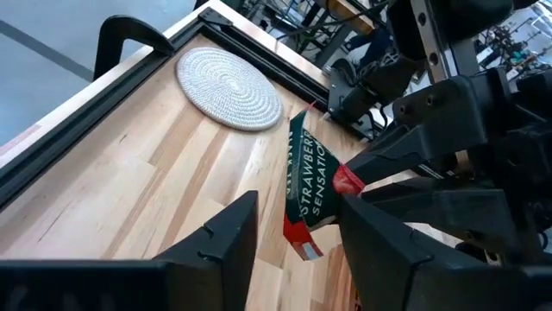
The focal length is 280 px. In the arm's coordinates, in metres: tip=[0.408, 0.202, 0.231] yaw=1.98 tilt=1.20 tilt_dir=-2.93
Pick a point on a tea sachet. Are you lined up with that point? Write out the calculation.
Tea sachet: pixel (308, 183)
Spot straight below the gripper: (303, 206)
Gap right in the picture: about -0.005 m
Gap up in the picture: about 0.001 m
Picture right, in the arm's axes = (cos(yaw), sin(yaw)) = (cos(1.98), sin(1.98)) = (-0.398, 0.917)
Picture up, in the arm's axes = (-sin(yaw), cos(yaw)) = (-0.917, -0.398)
Move = gap right * picture right + gap up * picture up = -0.005 * (-0.398, 0.917) + 0.001 * (-0.917, -0.398) = (0.001, -0.005) m
New position = tip + move = (0.408, 0.202) + (0.001, -0.005) = (0.409, 0.197) m
Distance to move = sqrt(0.001^2 + (-0.005)^2) = 0.005 m
Lined up (within 0.02 m)? 0.005 < 0.02, so yes
